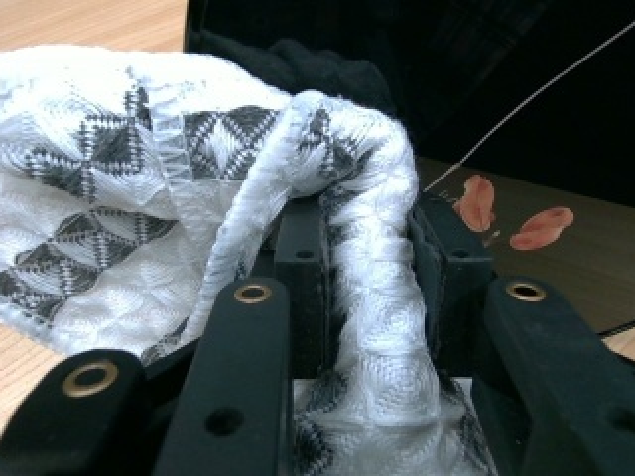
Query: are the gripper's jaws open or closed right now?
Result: closed on some fabric
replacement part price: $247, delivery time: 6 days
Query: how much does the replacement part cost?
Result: $247
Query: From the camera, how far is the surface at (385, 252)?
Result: 9.0 centimeters
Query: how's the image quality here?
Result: it's a bit soft and grainy, but the main things are still easy to make out.
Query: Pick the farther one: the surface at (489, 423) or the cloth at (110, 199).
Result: the cloth at (110, 199)
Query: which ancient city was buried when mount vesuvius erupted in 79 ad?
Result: pompeii
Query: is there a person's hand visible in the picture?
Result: no
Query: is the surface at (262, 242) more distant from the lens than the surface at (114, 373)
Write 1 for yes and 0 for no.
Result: 1
